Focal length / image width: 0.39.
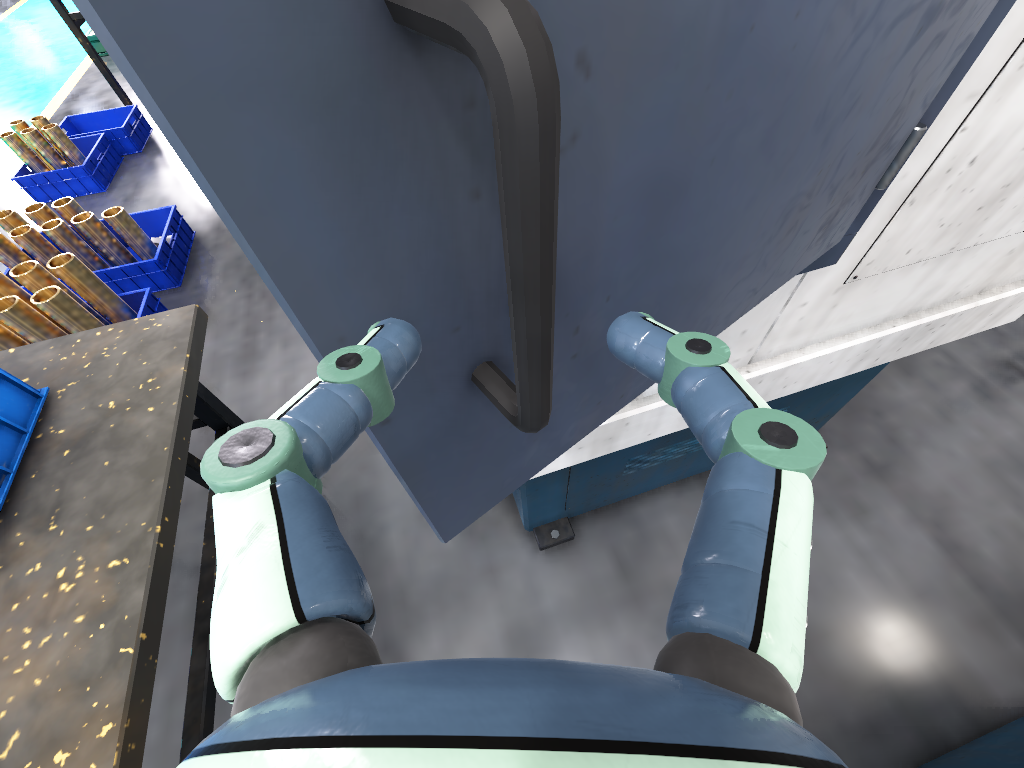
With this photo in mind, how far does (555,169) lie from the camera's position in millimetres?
92

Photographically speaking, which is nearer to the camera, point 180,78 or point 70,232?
point 180,78

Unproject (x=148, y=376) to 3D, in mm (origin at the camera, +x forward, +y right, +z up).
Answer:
(672, -570, 12)

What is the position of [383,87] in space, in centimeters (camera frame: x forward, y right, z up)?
(10.4, -3.1, 7.2)

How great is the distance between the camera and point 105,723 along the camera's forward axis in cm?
41.5

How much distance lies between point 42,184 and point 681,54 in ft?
11.36

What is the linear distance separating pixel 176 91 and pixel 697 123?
0.626 feet

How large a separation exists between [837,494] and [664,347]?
1435mm

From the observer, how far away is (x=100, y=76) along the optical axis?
351.0 cm

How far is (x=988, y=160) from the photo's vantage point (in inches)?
19.33

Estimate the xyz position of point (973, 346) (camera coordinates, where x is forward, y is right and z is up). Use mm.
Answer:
(1440, 1549, 126)

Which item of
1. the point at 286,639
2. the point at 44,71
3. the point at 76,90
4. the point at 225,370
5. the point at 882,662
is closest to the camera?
the point at 286,639

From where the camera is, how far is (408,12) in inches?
3.49

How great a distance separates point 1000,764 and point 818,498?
1.813 feet

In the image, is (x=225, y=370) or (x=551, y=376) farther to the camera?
(x=225, y=370)

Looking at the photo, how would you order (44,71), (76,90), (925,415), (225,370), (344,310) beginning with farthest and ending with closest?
1. (44,71)
2. (76,90)
3. (225,370)
4. (925,415)
5. (344,310)

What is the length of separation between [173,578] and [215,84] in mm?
1483

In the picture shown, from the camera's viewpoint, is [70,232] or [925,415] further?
[70,232]

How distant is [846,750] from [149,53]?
4.460 feet

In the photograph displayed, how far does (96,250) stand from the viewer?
6.233 feet

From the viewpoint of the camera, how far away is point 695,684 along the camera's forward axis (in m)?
0.03

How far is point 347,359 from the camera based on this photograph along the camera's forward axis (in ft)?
0.25

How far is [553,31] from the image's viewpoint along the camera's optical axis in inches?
4.79
